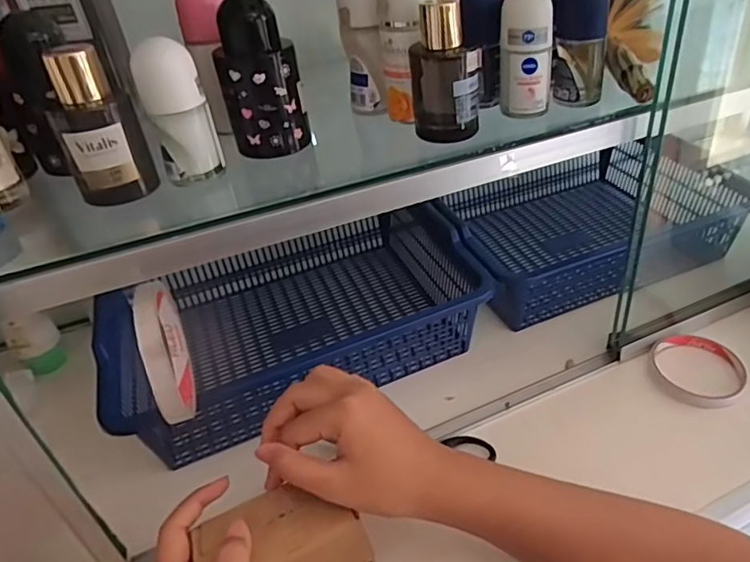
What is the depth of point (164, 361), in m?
0.355
